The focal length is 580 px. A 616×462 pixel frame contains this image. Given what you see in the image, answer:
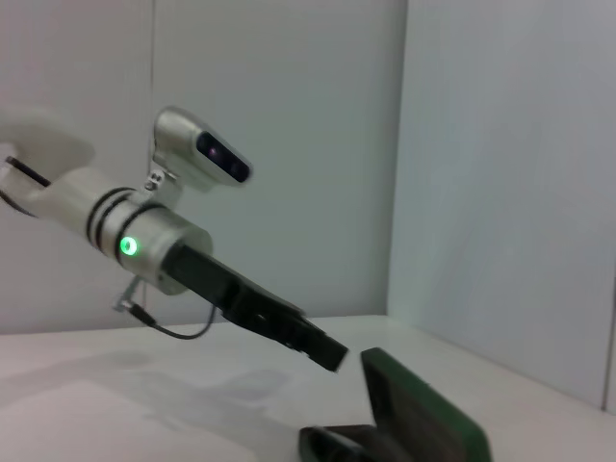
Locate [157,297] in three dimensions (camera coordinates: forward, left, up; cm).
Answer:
(78.1, 21.0, -8.7)

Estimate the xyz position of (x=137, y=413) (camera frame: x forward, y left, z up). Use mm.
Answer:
(519, 157, -160)

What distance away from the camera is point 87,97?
2.324 feet

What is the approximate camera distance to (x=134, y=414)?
517mm

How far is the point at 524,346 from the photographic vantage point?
2.261 feet

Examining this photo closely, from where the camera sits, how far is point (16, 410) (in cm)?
50.4

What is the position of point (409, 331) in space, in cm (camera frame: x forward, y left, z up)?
(84.7, -13.8, -14.4)

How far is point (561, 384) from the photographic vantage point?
64.1 centimetres

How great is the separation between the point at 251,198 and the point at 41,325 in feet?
1.030

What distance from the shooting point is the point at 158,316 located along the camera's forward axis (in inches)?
30.88

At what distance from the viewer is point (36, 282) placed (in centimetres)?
71.3

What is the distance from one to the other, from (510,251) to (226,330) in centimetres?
37.8

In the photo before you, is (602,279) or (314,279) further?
(314,279)

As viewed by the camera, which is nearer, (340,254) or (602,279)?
(602,279)

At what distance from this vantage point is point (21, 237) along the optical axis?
699 mm

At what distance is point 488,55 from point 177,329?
536 mm

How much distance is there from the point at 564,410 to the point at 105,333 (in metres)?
0.534

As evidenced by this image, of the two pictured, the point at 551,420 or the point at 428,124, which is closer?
the point at 551,420

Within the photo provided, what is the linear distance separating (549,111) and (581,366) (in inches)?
11.02

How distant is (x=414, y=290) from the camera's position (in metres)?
0.877

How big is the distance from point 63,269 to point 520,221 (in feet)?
1.831
